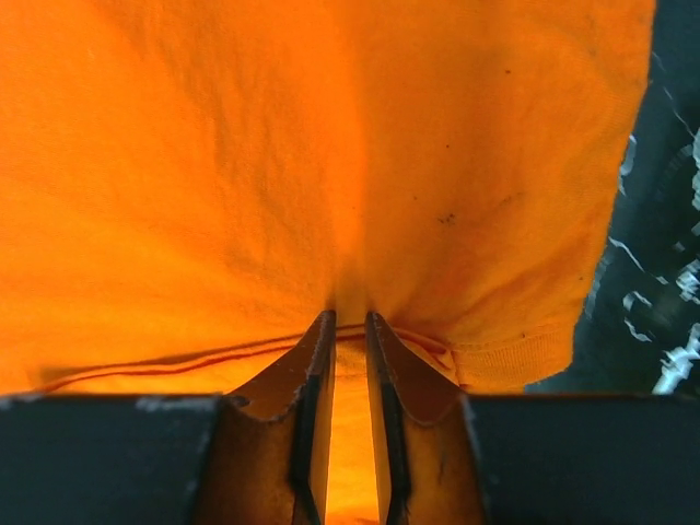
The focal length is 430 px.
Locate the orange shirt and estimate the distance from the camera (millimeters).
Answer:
[329,164], 120 millimeters

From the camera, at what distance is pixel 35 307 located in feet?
0.478

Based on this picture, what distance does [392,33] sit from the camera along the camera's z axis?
103mm

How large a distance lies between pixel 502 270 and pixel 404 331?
0.125 feet

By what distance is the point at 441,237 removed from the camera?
130mm

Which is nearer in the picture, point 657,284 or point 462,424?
point 462,424

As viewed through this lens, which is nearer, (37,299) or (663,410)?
(663,410)

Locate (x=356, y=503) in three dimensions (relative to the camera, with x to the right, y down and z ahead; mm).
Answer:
(1, 108, 195)

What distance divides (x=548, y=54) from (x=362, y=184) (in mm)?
57

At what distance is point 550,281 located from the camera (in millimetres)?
136

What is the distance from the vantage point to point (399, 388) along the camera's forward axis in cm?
8.3

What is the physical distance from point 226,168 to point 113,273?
0.055m

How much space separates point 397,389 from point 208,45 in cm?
9.4

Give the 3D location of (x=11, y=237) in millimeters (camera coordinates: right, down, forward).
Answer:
(-108, -9, 133)

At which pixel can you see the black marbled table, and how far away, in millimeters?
[669, 275], 144 millimeters

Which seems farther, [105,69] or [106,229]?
[106,229]

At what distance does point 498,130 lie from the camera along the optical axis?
115 millimetres

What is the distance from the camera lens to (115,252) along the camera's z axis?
5.32 inches

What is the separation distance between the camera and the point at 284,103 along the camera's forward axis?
113 millimetres
